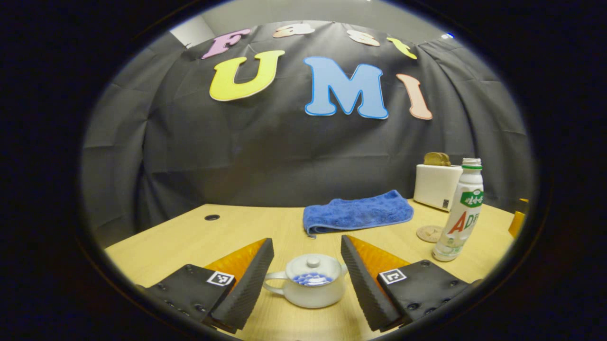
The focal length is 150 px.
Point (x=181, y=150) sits 18.9in from the camera.
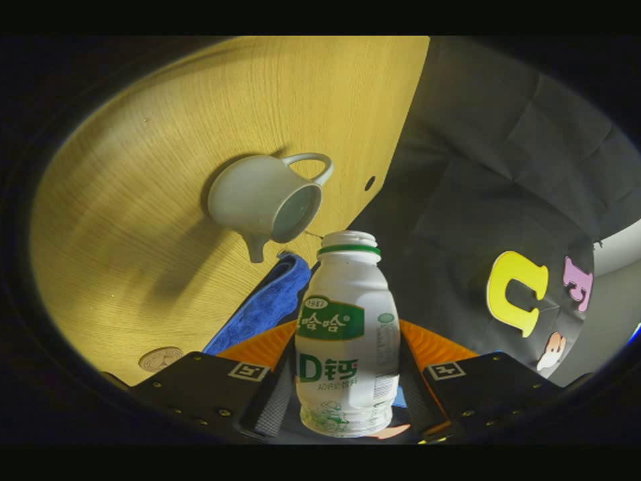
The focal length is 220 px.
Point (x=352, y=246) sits 4.8in from the camera.
